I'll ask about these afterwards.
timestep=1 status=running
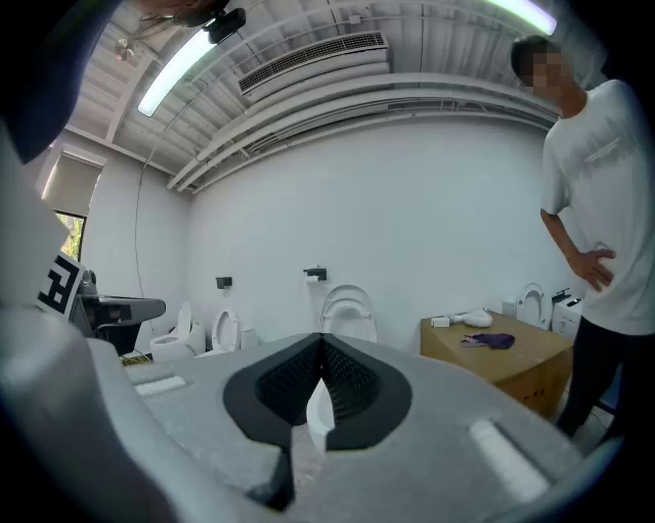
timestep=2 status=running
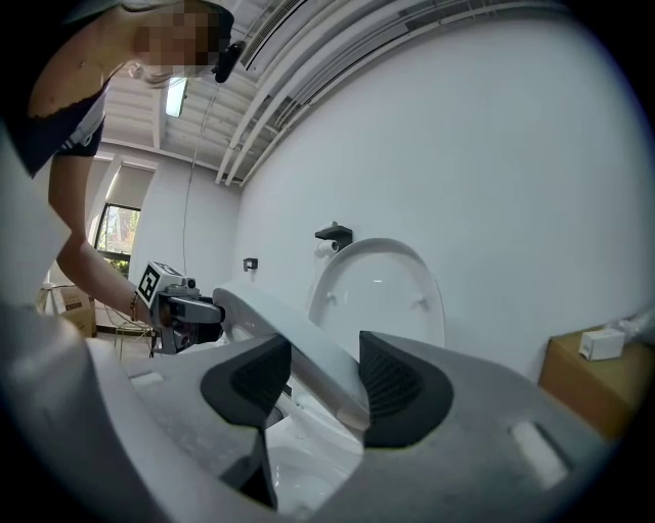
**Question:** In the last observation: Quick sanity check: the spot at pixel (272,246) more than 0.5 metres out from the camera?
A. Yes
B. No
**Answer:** A

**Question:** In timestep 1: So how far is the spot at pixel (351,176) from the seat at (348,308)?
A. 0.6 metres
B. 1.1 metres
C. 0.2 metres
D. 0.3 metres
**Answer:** B

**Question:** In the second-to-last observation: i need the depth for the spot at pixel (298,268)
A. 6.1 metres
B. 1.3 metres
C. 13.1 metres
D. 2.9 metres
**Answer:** B

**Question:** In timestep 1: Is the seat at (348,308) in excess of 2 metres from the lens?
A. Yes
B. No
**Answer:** B

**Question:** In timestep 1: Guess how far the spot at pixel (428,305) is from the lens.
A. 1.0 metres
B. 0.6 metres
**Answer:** A

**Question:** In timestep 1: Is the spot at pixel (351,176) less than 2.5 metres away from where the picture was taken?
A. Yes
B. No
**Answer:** A

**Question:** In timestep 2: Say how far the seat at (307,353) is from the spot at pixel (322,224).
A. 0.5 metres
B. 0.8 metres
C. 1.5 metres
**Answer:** B

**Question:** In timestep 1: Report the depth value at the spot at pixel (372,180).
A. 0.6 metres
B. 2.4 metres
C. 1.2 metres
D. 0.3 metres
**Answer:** C

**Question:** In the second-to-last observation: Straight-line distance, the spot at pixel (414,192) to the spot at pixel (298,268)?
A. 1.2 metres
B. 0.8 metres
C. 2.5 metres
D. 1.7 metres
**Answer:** A

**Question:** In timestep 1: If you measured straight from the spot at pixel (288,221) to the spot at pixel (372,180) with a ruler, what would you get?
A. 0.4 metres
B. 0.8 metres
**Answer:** B

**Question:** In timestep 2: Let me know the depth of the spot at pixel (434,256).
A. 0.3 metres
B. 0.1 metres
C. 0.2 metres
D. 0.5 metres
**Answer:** D

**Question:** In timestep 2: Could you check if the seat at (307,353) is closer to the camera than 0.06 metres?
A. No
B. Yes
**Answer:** A

